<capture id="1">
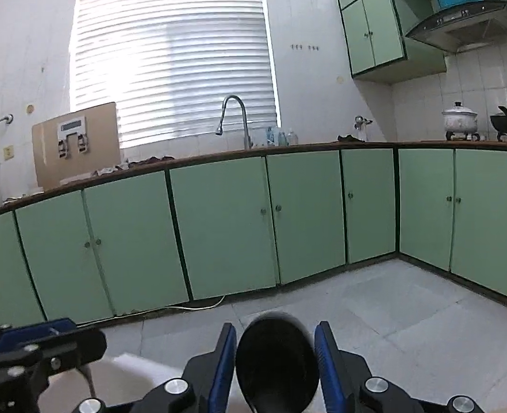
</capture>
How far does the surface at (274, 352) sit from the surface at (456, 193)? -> about 1.6 m
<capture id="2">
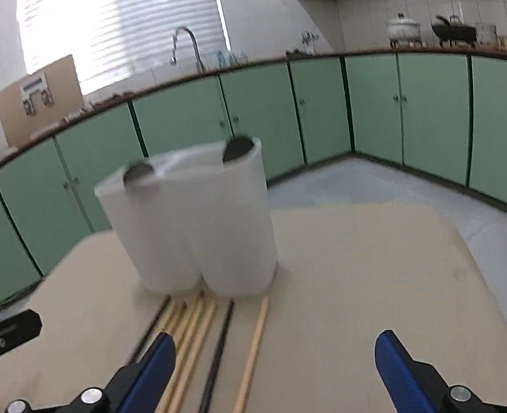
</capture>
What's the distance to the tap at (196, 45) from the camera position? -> about 1.7 m
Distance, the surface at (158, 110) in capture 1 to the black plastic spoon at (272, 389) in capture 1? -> about 2.0 m
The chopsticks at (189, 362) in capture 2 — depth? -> about 0.2 m
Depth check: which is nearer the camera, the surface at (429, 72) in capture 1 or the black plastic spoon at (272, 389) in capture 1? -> the black plastic spoon at (272, 389) in capture 1
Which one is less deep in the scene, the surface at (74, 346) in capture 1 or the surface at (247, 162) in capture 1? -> the surface at (74, 346) in capture 1
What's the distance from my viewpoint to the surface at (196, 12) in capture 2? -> about 1.8 m
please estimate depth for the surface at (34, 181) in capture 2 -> about 1.2 m
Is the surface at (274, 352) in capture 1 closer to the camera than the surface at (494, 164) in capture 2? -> yep
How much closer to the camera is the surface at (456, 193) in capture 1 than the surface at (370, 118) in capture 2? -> 0.5 m
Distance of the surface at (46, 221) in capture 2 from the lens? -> about 1.3 m
